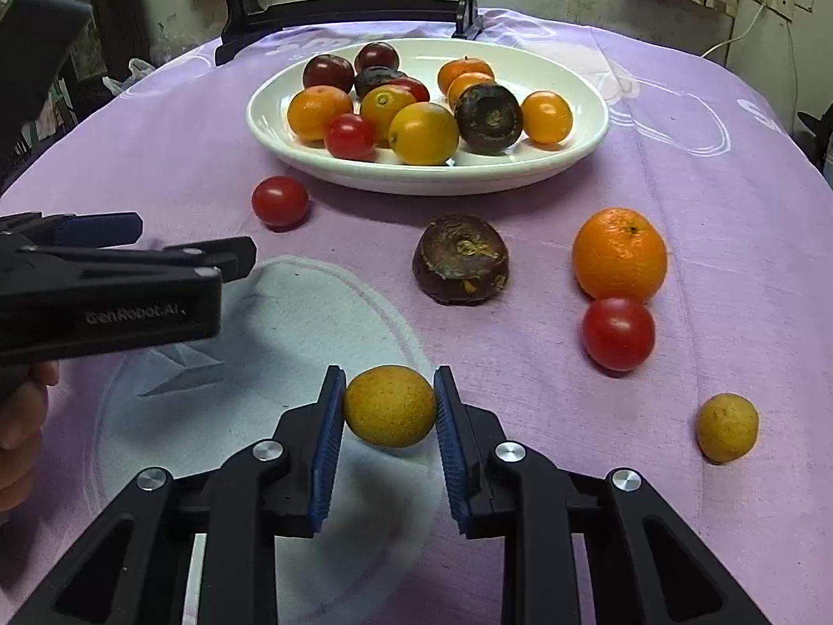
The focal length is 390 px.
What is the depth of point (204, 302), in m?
0.103
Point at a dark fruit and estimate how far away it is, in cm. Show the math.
Location: (459, 260)
Opposite edges: (413, 259), (508, 259)
Size in the image = 508 - 413 = 95 px
Physical size ~ 4.0 cm
Distance = focal length * physical size / size in the image = 390 * 4.0 / 95 = 16.4 cm
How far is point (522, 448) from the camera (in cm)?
7.5
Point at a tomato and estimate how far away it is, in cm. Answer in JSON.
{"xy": [618, 329], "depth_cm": 12.6}
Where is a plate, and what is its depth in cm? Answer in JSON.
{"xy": [435, 51], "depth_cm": 33.0}
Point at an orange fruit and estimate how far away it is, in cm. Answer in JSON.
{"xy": [618, 255], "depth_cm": 14.0}
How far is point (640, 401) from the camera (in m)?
0.127
